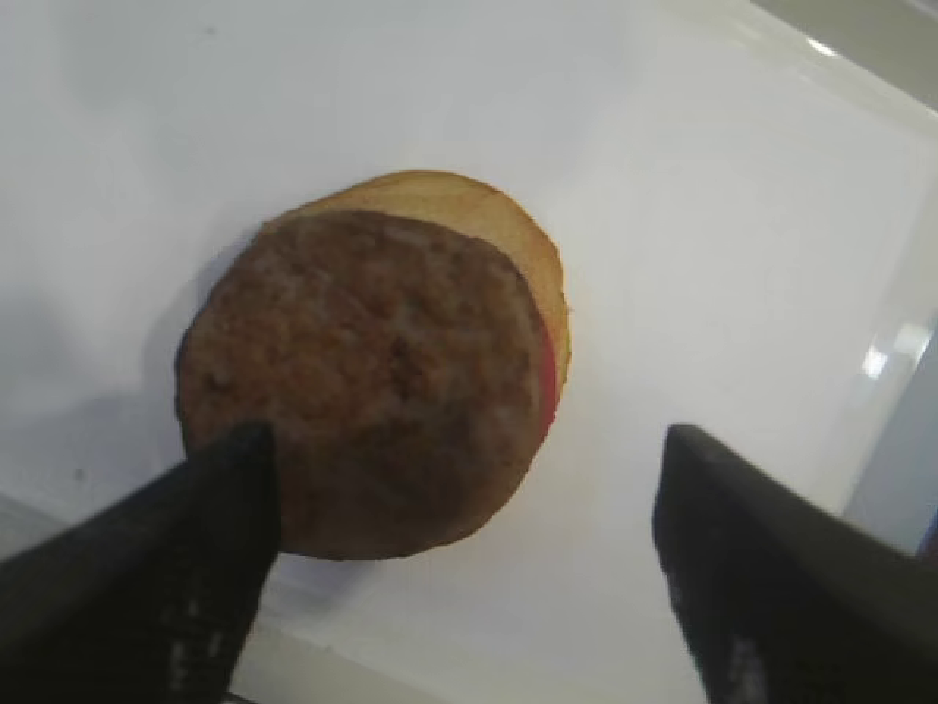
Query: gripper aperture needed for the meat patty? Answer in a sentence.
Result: I'd estimate 8.9 cm.
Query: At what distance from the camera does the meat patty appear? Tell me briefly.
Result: Looks like 17.1 cm.
